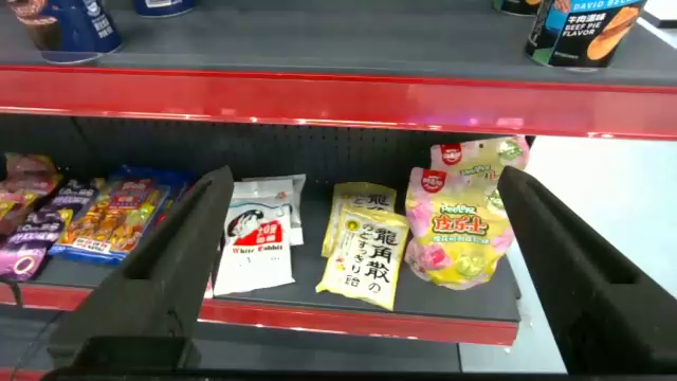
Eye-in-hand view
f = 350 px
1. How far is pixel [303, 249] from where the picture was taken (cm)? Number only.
65.7
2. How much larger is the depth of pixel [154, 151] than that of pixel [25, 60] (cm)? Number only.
45.6
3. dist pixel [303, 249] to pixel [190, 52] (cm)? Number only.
42.7
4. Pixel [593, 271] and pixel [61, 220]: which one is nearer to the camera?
pixel [593, 271]
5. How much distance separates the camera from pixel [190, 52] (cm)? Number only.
30.2
